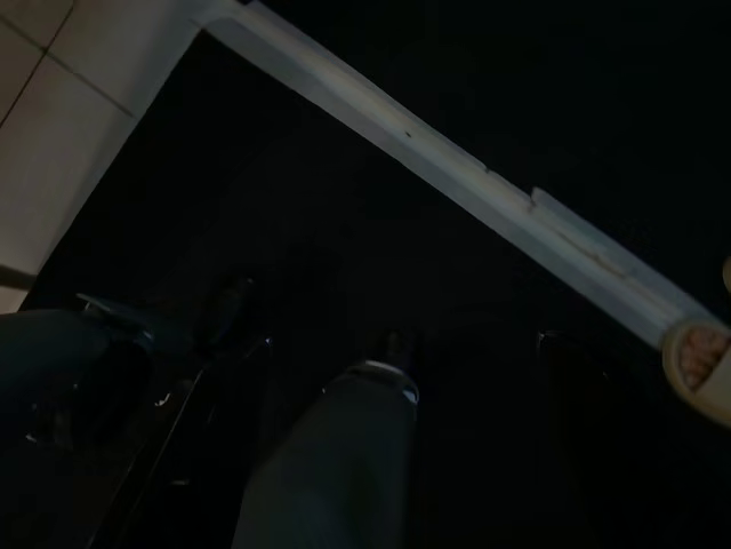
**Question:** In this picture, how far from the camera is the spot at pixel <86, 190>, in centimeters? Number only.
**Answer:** 69.8

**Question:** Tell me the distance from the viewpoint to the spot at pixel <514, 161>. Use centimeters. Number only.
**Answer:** 63.3

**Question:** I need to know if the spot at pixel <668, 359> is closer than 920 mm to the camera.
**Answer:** yes

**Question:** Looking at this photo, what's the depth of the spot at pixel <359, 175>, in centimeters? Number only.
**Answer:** 65.4

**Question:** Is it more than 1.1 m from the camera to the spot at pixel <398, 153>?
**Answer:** no

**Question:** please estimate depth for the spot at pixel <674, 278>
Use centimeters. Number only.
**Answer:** 61.6

